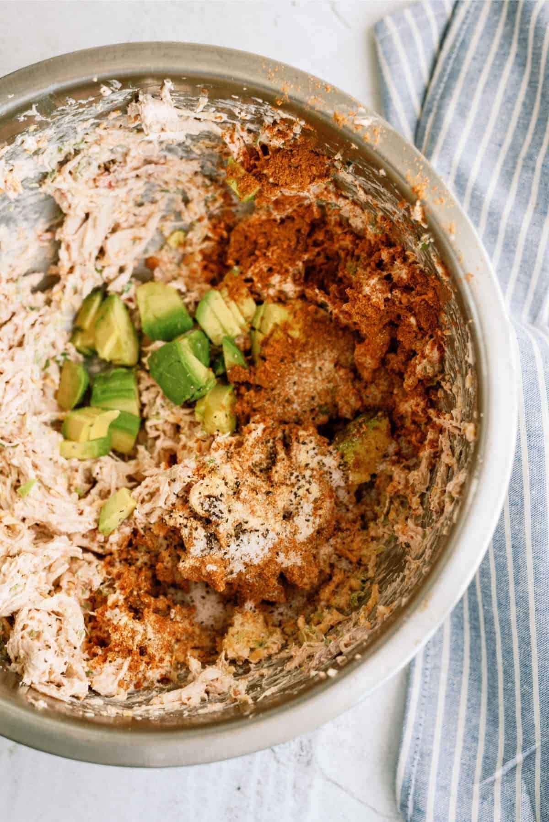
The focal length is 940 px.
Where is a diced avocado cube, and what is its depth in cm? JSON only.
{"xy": [116, 333], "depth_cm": 34.5}
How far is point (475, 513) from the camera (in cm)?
28.0
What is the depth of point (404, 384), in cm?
32.2
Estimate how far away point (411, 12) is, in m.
0.346
